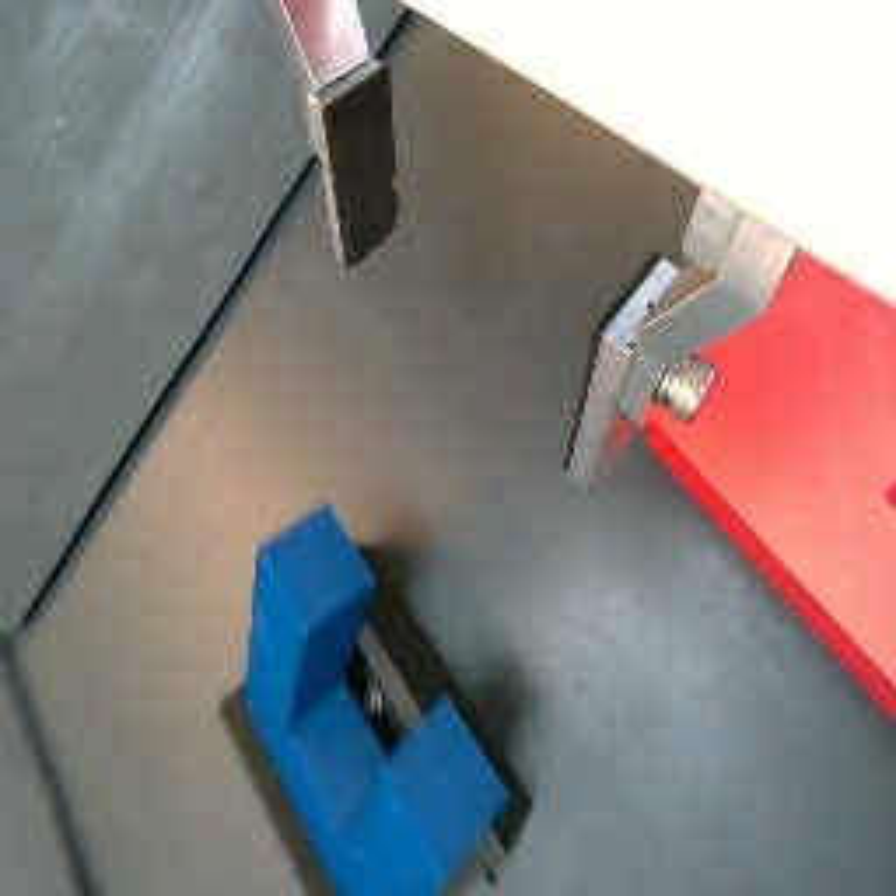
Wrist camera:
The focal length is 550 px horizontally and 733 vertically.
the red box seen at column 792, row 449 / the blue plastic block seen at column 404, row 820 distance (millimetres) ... 148
